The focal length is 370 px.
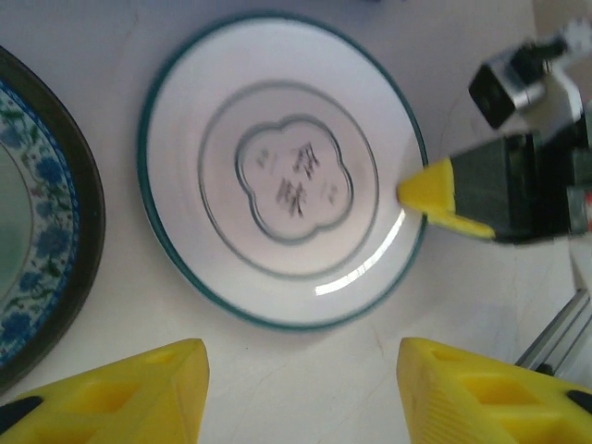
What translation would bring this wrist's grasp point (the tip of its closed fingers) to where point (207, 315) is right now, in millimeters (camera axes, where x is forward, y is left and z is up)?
(99, 49, -15)

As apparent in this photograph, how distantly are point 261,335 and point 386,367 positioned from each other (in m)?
0.119

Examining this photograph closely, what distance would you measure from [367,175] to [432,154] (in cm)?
10.4

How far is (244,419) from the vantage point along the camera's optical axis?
20.2 cm

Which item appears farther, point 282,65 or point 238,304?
point 282,65

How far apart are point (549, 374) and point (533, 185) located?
0.384 m

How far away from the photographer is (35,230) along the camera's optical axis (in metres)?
0.145

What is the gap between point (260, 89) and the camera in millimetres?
219

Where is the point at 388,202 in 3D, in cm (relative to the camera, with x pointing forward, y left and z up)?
(25.9, -6.6, 1.4)

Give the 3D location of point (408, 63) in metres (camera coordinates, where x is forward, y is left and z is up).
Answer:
(0.315, -0.097, 0.137)

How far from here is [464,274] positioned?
35.3cm

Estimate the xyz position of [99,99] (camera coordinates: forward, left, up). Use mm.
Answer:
(166, 91, 56)

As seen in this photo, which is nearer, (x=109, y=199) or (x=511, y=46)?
(x=109, y=199)

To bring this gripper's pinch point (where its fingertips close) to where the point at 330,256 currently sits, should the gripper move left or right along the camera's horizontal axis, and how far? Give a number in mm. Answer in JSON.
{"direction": "right", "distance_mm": 21}

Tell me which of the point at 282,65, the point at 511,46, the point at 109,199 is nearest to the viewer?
the point at 109,199

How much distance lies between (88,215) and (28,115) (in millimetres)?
44

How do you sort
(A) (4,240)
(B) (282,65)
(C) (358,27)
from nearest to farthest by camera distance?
(A) (4,240), (B) (282,65), (C) (358,27)

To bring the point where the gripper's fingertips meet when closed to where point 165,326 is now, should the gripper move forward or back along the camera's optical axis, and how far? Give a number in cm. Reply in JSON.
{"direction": "forward", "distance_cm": 8.5}

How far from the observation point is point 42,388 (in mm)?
67

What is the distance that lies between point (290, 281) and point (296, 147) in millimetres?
84

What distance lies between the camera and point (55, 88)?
156mm

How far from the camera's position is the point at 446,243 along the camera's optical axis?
0.335 metres

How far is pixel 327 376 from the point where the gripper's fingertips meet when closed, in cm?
16.2

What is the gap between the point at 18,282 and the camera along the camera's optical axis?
140mm

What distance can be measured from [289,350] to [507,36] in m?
0.463

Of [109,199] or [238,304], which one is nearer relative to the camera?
[109,199]

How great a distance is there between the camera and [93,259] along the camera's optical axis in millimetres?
148
